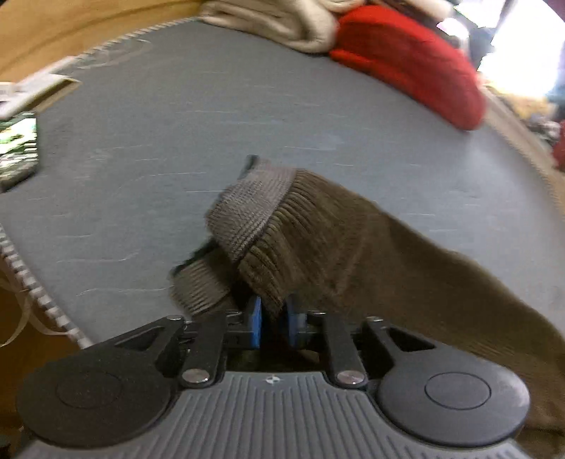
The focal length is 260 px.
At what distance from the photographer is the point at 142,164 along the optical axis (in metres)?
0.34

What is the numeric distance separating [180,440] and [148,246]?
0.28m

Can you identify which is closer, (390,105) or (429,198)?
(429,198)

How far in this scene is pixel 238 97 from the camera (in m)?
0.49

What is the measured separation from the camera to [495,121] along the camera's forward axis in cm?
90.7

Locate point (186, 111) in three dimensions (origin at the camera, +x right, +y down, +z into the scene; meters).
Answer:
(-0.177, -0.237, 0.436)

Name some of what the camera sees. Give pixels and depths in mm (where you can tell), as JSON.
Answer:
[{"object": "ribbed waistband", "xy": [247, 211]}, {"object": "mat", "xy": [176, 123], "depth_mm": 411}, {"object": "pants", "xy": [317, 247]}, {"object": "red folded garment", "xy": [417, 63], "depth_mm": 645}]

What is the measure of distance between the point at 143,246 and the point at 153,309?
7.8 centimetres

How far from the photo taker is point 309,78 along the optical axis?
0.62m

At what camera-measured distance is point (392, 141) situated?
527mm

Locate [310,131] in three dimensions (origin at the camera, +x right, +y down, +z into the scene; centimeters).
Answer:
(5.5, -19.8, 46.7)

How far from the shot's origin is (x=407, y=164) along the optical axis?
1.606ft

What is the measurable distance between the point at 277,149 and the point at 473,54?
1.18 meters

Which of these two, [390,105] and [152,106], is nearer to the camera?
[152,106]

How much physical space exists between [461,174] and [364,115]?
0.29 meters

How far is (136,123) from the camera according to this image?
1.299 ft

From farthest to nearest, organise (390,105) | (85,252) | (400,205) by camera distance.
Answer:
(390,105) > (400,205) > (85,252)

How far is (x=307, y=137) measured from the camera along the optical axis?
45.4 centimetres
